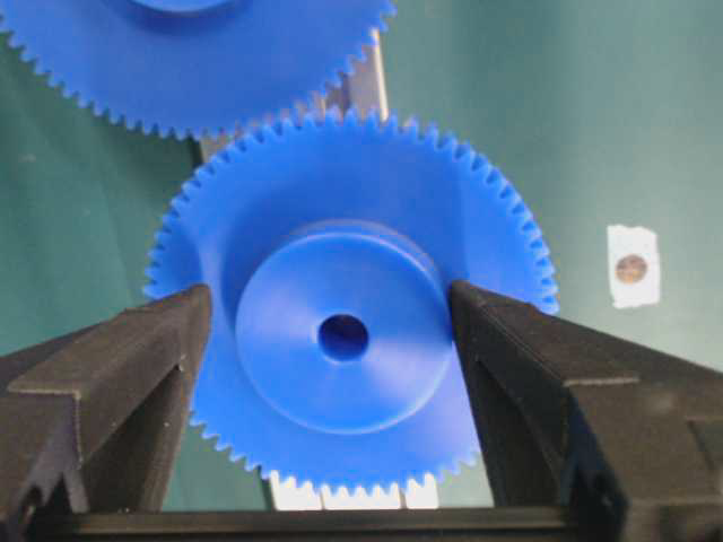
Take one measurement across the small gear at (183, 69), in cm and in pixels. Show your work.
True span: about 9.3 cm
Edges: (35, 69), (351, 69)
Span in the image = 351 - 35 = 316 px
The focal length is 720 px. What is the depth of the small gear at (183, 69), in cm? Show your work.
Distance = focal length * true span / span in the image = 720 * 9.3 / 316 = 21.2 cm
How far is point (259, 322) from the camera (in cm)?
16.2
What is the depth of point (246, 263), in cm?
16.9
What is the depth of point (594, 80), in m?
0.25
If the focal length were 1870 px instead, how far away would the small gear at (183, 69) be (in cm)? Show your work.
Distance = focal length * true span / span in the image = 1870 * 9.3 / 316 = 55.0 cm
